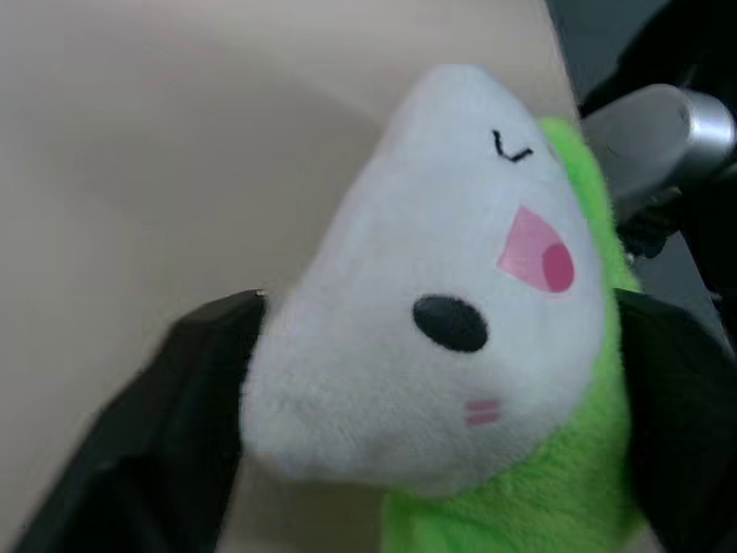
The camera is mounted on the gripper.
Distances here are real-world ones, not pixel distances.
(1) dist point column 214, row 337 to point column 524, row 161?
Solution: 6 centimetres
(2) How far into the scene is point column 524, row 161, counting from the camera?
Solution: 8 centimetres
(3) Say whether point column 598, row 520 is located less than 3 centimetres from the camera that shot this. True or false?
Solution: False
